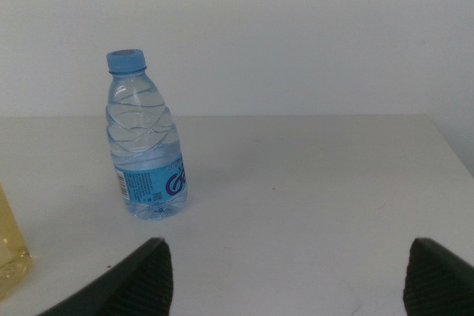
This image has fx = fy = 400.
[request] How far left or right should I steer the arm to line up with the blue cap, in meters? Round it. Use signs: + is right.
[reply] -0.13
[request] In the gripper frame, how far must I translate up or down so I'm aligned with the blue cap, in meters? Round it. Use signs: + is up.
[reply] 0.03
[request] How far apart are the jaw tips and the yellow tea bottle, in meters? Round it.
[reply] 0.31
[request] What's the approach distance from the fingertips to the blue cap, in meters? Round it.
[reply] 0.25
